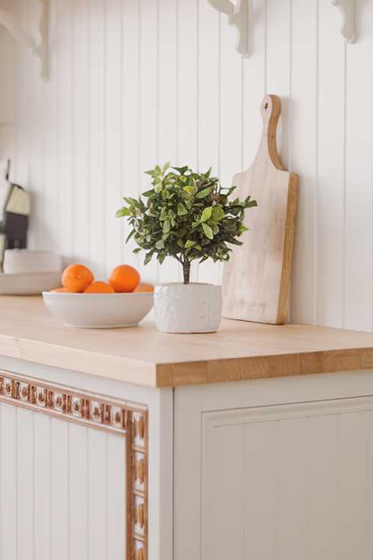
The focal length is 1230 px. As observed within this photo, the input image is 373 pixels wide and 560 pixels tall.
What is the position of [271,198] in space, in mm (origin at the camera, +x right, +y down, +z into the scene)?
(171, -165, 2500)

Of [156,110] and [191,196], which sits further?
[156,110]

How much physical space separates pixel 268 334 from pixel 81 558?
536 millimetres

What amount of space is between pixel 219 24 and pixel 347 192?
0.56 metres

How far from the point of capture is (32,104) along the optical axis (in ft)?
11.3

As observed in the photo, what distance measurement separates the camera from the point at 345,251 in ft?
7.79

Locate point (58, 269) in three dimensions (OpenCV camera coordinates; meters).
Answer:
(-0.34, -0.03, 3.26)

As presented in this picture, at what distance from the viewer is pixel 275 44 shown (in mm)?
2532

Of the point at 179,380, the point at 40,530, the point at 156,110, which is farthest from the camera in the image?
the point at 156,110

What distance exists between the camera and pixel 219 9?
253 cm

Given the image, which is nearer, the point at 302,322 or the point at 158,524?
the point at 158,524

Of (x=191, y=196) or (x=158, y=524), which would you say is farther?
(x=191, y=196)

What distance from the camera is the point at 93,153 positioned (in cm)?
317

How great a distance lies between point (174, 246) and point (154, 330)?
0.63ft

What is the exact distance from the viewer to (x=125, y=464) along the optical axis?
201cm

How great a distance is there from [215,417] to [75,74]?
153 centimetres

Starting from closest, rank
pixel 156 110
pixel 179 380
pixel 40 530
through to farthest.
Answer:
pixel 179 380, pixel 40 530, pixel 156 110

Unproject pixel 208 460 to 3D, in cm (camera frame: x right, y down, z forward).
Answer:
(4, 29, 197)

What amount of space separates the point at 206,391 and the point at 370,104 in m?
0.69

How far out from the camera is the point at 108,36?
3088mm

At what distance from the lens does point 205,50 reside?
2.74 meters

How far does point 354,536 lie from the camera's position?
2.14 metres

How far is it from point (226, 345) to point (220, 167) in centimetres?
66
